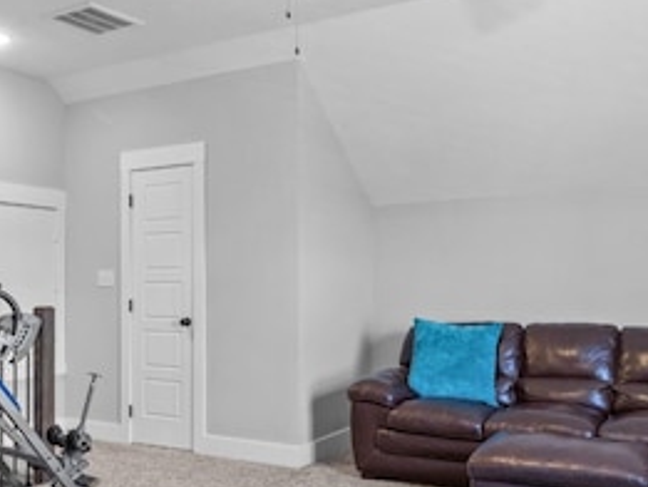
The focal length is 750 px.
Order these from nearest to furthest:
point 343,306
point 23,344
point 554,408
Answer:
point 23,344 < point 554,408 < point 343,306

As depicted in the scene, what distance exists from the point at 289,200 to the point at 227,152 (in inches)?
25.1

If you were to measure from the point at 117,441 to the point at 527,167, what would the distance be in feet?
11.9

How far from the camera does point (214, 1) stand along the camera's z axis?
445 cm

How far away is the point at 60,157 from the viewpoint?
6121 mm

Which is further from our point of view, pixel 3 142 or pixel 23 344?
pixel 3 142

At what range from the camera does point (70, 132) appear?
6153 millimetres

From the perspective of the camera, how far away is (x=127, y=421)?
565 cm

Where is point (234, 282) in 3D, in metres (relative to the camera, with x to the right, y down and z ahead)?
(-0.63, 0.28, 5.27)

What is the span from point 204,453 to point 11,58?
3.15m

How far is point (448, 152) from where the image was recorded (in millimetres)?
5441

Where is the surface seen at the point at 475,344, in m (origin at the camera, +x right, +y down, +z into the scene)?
(1.01, 0.68, 5.00)

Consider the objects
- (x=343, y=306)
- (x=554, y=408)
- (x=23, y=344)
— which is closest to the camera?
(x=23, y=344)

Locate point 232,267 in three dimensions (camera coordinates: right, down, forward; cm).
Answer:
(-65, 18, 529)

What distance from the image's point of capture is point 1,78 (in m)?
5.66

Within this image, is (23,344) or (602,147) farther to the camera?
(602,147)

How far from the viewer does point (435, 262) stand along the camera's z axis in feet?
19.2

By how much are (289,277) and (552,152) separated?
1971 millimetres

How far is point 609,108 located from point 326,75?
71.8 inches

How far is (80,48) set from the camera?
526 cm

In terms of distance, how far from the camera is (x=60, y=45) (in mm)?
5199

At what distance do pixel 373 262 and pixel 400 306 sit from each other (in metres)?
0.42
